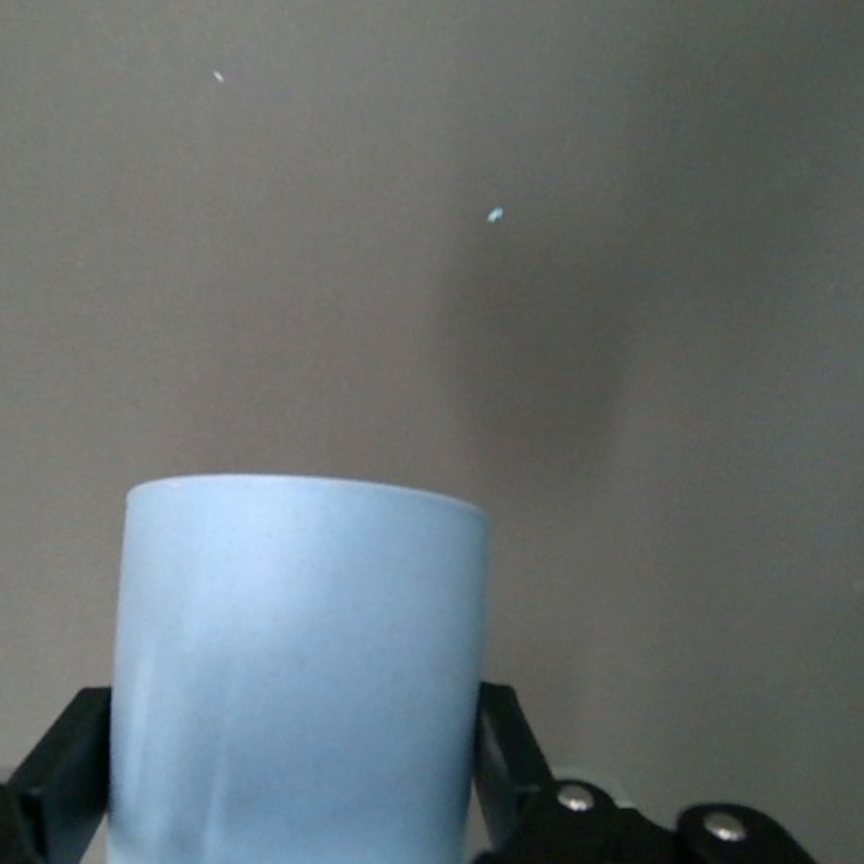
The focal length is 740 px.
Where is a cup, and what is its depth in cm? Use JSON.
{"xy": [301, 613], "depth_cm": 11.7}
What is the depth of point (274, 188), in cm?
36.8
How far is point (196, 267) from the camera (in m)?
0.374
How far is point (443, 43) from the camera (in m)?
0.355
